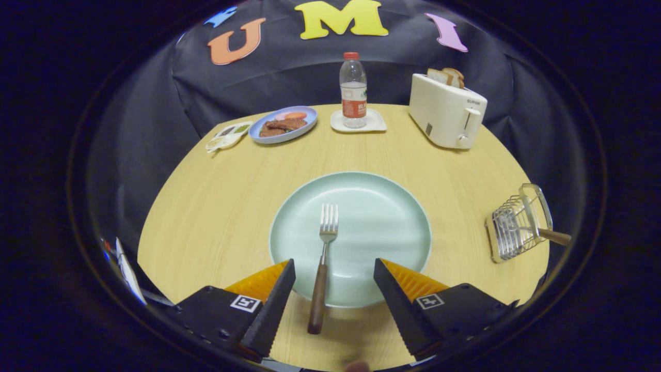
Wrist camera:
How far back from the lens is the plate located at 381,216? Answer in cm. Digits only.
21.8

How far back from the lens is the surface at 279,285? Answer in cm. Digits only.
9.5

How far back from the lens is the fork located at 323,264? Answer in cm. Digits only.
16.6

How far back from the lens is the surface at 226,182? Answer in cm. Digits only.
30.6

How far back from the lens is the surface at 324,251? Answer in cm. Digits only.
18.3

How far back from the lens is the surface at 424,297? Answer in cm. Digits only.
6.4

